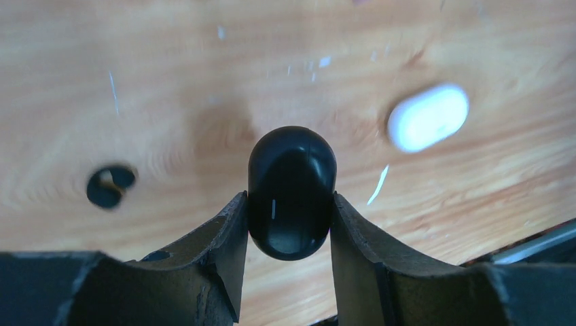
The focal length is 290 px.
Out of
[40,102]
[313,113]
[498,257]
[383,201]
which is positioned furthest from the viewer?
[498,257]

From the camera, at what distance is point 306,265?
9.29 inches

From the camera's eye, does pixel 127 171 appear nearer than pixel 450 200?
Yes

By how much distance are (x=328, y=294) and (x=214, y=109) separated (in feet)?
0.586

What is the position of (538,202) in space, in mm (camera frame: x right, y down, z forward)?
(265, 39, 313)

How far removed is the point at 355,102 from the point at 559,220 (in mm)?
305

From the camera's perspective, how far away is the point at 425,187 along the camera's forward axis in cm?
25.7

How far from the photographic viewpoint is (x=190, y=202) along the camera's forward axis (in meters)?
0.195

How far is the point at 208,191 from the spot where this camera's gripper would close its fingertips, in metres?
0.073

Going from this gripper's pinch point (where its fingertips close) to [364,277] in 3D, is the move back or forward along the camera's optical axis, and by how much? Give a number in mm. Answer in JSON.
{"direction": "back", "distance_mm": 68}

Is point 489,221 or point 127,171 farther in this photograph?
point 489,221

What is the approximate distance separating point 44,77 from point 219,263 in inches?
6.03

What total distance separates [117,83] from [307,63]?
0.116 meters

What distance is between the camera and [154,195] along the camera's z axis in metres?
0.186

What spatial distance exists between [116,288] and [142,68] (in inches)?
6.34

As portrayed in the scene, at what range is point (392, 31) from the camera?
212 mm

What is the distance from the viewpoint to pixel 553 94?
0.925 ft

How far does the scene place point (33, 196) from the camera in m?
0.165

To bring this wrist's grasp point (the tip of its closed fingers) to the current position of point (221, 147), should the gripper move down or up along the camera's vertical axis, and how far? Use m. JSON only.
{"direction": "up", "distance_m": 0.030}

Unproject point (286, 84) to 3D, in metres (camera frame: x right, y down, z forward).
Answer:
(-0.005, -0.054, 0.197)

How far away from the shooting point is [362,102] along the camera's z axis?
21.8 centimetres

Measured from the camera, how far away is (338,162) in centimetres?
22.3

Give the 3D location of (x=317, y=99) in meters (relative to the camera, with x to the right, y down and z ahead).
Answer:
(0.017, -0.046, 0.206)

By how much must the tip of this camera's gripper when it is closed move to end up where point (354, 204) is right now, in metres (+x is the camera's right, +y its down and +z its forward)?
(0.051, 0.014, 0.088)

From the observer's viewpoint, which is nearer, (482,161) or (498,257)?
(482,161)

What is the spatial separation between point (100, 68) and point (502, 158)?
333 millimetres

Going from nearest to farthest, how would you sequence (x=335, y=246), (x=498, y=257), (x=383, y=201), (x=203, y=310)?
(x=203, y=310) < (x=335, y=246) < (x=383, y=201) < (x=498, y=257)
